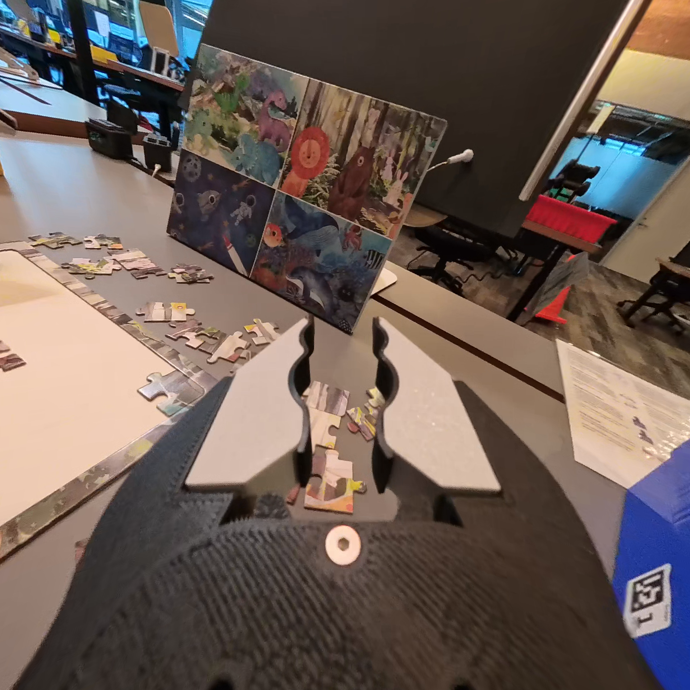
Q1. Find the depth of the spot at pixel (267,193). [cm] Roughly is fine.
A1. 34 centimetres

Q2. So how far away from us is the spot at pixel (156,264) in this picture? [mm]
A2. 340 millimetres

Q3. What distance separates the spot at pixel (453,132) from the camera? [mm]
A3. 290 millimetres

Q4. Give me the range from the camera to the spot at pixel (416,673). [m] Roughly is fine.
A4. 0.04 metres

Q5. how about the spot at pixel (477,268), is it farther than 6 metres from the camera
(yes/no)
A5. no

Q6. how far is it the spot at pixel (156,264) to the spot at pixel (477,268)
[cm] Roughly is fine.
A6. 351 centimetres

